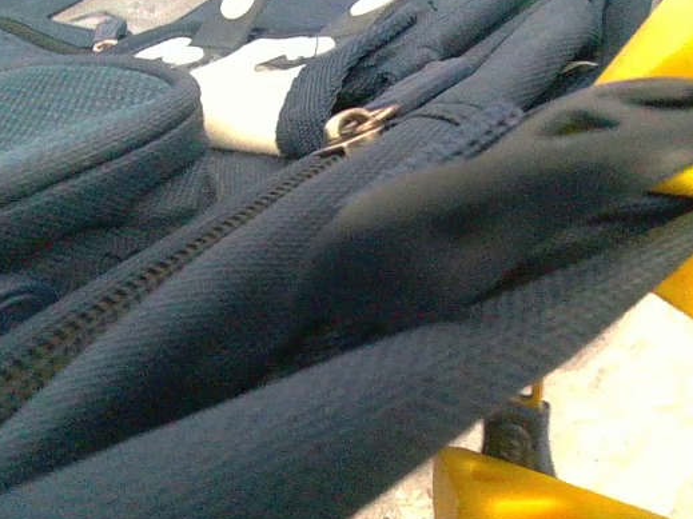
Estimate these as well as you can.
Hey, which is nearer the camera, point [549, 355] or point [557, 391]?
point [549, 355]
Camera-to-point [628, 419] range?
21 cm
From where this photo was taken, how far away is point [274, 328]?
6 cm
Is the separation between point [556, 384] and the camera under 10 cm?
no
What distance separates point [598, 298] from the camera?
5 cm
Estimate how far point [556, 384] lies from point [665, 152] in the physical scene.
20 cm
